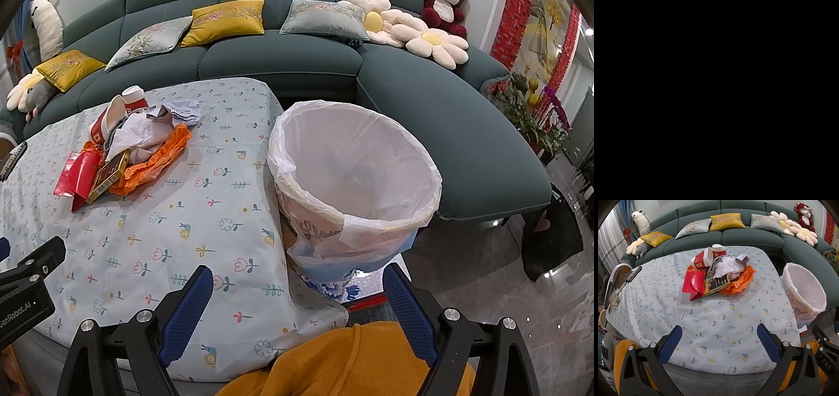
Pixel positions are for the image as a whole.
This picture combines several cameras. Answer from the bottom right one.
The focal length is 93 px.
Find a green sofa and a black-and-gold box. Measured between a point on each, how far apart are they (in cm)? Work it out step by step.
Green sofa: pixel (748, 236), depth: about 74.3 cm
Black-and-gold box: pixel (717, 286), depth: about 27.1 cm
Difference across the image: about 65.5 cm
Depth difference = 74.3 - 27.1 = 47.2 cm
Straight-line distance = sqrt(difference across the image^2 + depth difference^2) = sqrt(65.5^2 + 47.2^2) = 80.7 cm
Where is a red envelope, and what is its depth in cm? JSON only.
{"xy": [694, 284], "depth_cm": 26.6}
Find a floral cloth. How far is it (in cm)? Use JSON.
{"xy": [703, 320], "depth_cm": 24.2}
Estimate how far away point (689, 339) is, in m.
0.21
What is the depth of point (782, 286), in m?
0.27
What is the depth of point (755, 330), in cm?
20.9
